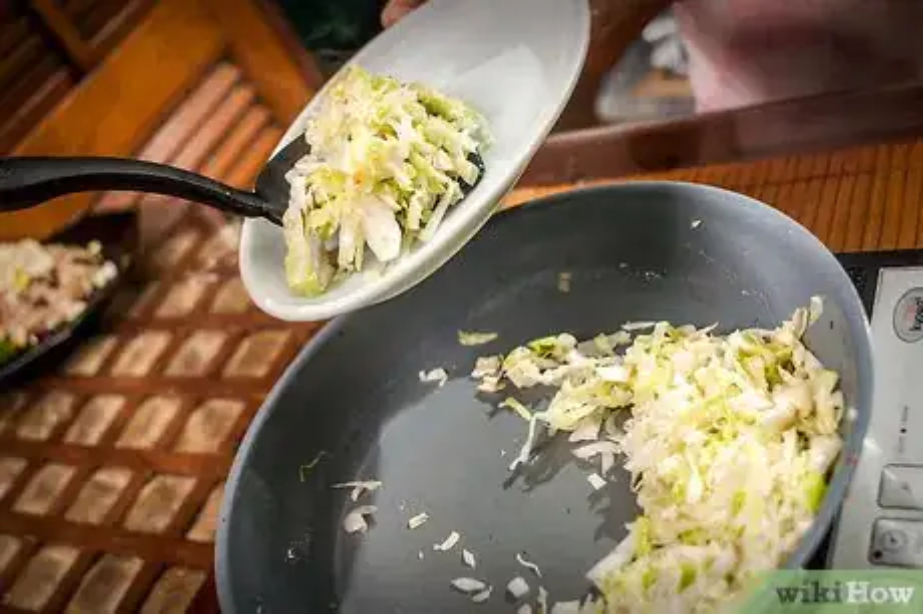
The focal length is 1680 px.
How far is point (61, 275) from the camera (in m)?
0.907
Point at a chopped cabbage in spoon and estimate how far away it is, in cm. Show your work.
Location: (376, 175)
Opposite edges: (287, 279), (444, 95)
Apparent size = √((444 - 287)² + (279 - 95)²) = 242 px
True size ≈ 10.5 cm
Depth = focal length · true size / apparent size = 1680 · 10.5 / 242 = 72.9 cm
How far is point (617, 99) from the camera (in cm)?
78.4
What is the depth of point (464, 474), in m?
0.740
